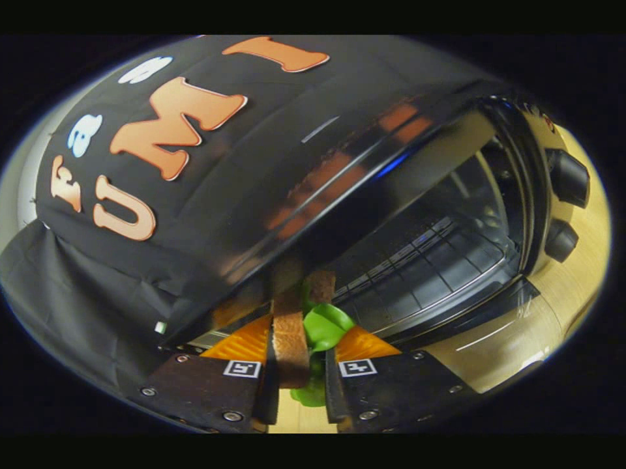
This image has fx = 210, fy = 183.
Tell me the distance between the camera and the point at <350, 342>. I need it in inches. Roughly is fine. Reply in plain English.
By my estimate, the point at <350, 342> is 4 inches from the camera.
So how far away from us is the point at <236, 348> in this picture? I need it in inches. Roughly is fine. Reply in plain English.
From where the picture was taken, the point at <236, 348> is about 3 inches away.
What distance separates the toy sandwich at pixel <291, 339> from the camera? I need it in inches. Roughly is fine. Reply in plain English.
From where the picture was taken, the toy sandwich at pixel <291, 339> is about 4 inches away.
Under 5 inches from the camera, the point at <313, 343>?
yes
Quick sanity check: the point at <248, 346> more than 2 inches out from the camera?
yes
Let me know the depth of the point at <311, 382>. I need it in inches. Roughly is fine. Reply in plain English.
The z-distance from the camera to the point at <311, 382> is 3 inches.
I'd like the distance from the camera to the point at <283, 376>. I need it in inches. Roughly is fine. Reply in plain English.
The z-distance from the camera to the point at <283, 376> is 3 inches.
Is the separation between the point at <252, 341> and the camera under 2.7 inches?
no
